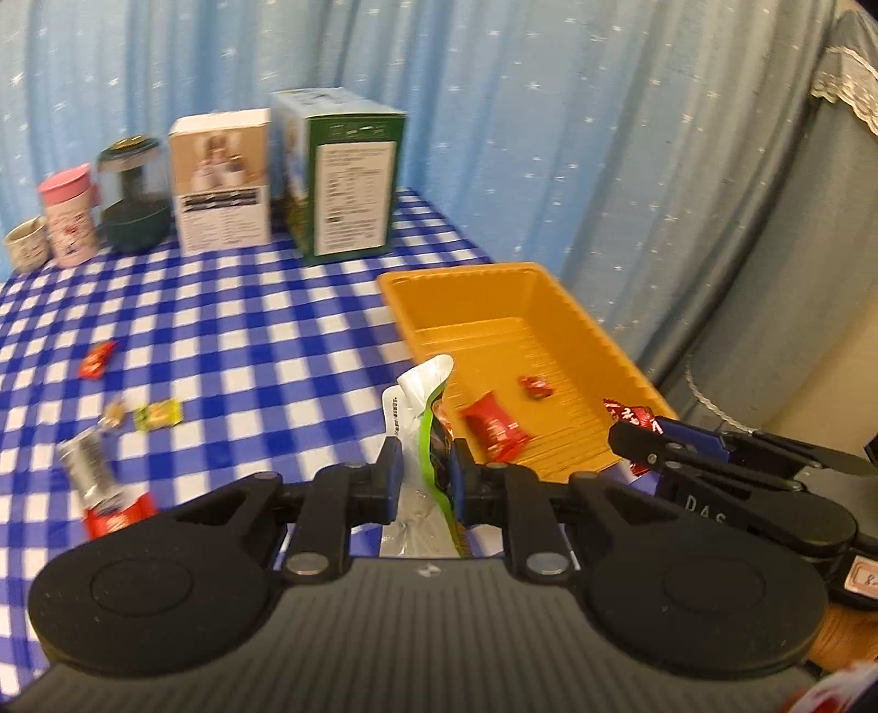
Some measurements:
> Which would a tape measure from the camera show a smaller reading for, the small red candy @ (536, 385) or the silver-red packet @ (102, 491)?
the silver-red packet
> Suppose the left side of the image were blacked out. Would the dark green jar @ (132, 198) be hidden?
yes
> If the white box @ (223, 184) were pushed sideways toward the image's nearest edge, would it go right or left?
left
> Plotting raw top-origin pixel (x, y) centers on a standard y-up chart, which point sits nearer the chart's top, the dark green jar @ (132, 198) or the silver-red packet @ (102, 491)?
the silver-red packet
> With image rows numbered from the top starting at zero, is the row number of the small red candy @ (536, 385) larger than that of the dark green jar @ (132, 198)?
yes
